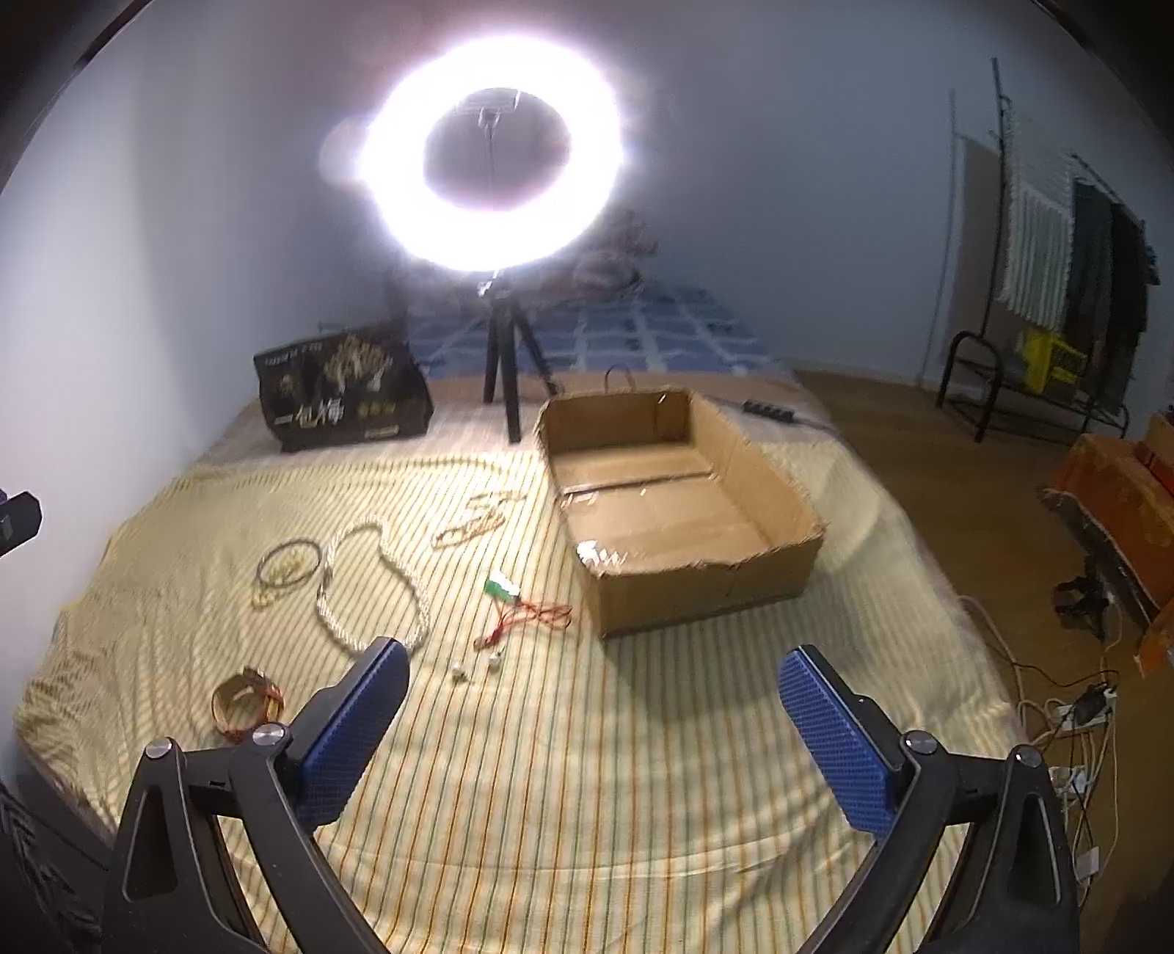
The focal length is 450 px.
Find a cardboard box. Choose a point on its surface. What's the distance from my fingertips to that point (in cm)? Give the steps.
Where the fingertips would meet: pixel (594, 634), depth ≈ 12.9 cm
Cardboard box: pixel (682, 521), depth ≈ 38.2 cm
Forward = object depth - fingertip depth = 38.2 - 12.9 = 25.3 cm
Right of the fingertips ≈ 7.8 cm
Down from the fingertips ≈ -2.7 cm
Straight-line distance = √(forward² + right² + down²) = √(25.3² + 7.8² + (-2.7)²) = 26.6 cm
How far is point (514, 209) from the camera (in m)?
0.411
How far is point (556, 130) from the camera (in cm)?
34.9
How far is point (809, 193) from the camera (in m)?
1.293
